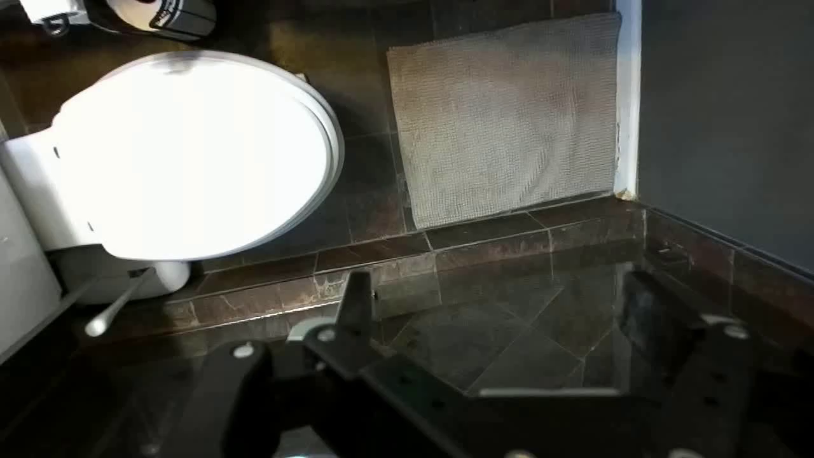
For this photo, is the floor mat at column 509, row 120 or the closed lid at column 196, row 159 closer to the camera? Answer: the closed lid
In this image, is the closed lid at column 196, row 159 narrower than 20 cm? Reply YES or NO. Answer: NO
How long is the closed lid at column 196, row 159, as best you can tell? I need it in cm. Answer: approximately 51.4 cm
